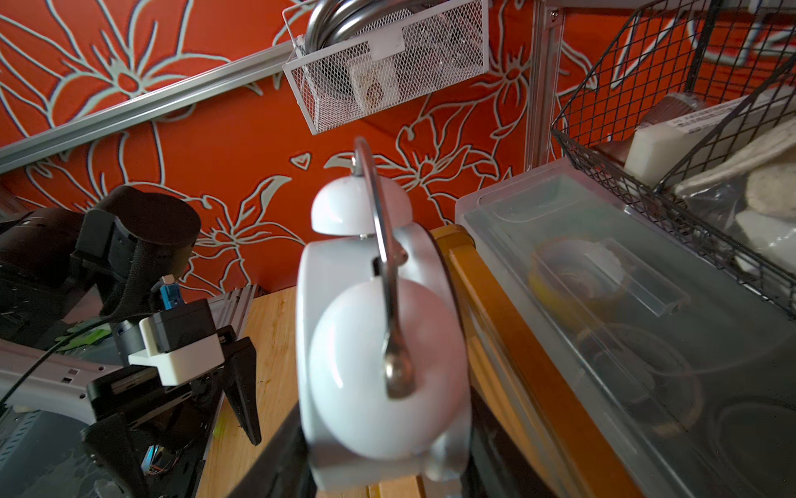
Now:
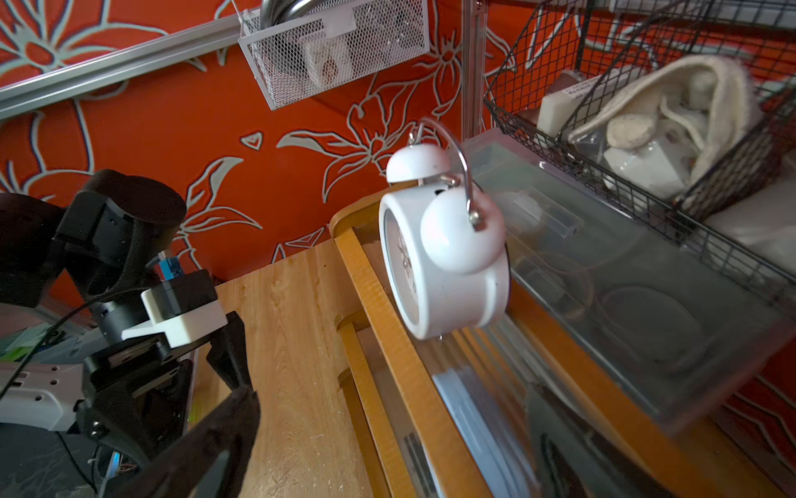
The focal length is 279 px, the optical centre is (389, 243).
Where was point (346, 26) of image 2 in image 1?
[394, 47]
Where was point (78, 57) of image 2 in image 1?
[157, 84]
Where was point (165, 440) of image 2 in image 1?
[190, 450]
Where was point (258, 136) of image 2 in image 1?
[306, 156]
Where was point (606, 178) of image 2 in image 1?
[741, 257]
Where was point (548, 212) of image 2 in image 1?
[634, 277]
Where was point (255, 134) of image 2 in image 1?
[304, 155]
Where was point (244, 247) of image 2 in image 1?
[289, 261]
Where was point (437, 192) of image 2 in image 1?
moved
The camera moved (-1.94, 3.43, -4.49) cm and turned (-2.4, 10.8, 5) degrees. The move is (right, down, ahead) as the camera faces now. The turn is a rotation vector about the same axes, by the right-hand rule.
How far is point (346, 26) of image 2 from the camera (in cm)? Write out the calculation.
Same point in image 1: (394, 47)
Lens distortion: small, but non-square pixels can throw off triangulation
Estimated depth: about 36.7 cm
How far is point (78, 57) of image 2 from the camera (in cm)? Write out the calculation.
Same point in image 1: (157, 84)
Lens distortion: small, but non-square pixels can throw off triangulation
Estimated depth: about 40.9 cm
